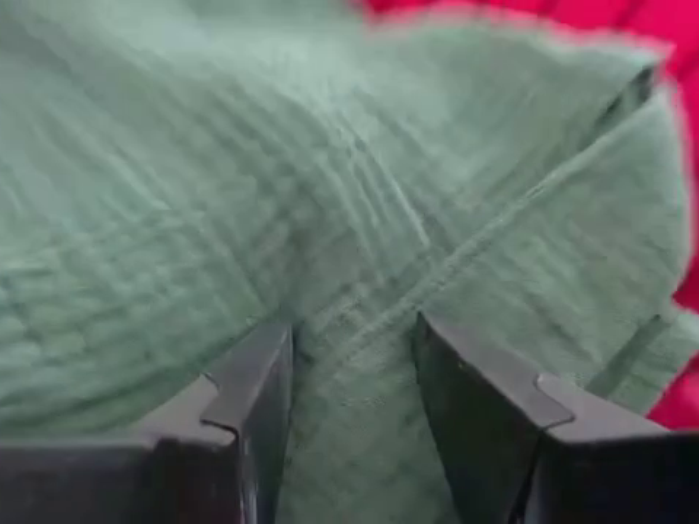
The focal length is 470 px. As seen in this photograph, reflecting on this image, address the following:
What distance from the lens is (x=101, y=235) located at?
0.108 meters

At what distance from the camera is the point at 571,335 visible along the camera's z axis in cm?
11.0

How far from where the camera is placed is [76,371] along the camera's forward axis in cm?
9.5

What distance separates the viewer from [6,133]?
0.123 metres

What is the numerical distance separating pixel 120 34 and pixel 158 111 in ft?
0.113

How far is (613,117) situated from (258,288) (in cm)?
10.0

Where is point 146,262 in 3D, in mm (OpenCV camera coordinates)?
(-48, 0, 106)

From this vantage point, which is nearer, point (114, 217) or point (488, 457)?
point (488, 457)

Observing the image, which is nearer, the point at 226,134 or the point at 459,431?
the point at 459,431

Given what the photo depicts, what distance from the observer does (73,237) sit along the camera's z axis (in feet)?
0.350

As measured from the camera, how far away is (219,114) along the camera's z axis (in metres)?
0.122

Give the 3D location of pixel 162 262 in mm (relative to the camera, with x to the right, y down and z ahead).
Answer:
(-44, 0, 107)

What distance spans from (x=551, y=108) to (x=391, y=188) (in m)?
0.049

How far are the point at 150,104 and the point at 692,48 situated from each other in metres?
0.192

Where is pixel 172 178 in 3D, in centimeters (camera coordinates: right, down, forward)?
(-4.6, -2.2, 11.8)

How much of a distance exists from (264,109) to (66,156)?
55 mm

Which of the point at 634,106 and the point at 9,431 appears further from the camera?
the point at 634,106

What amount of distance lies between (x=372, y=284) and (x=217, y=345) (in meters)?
0.038

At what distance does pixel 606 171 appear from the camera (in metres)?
0.122

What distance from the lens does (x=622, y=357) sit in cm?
11.2

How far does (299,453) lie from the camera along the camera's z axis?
3.86 inches
